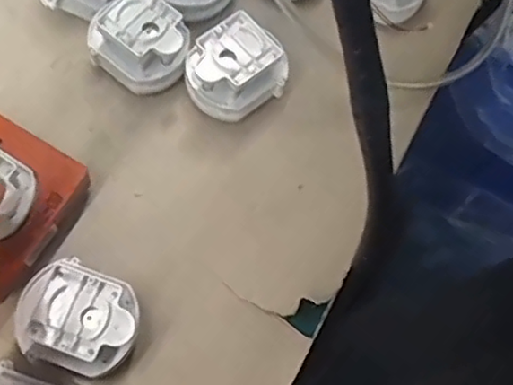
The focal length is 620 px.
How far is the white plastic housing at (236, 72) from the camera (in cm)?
43.4
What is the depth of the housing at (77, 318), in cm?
36.9
